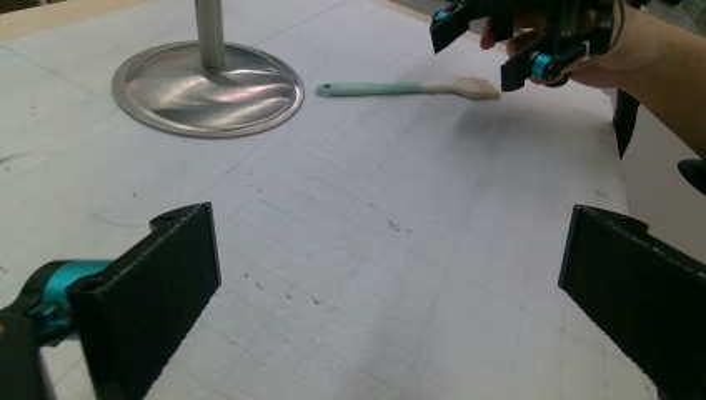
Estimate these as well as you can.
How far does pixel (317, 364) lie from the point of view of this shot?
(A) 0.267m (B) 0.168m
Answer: B
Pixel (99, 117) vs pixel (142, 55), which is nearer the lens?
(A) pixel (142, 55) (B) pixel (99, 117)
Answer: B
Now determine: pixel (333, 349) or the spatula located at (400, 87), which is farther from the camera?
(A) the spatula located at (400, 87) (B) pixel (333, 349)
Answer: A
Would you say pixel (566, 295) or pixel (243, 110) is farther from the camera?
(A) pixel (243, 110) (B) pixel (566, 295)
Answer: A
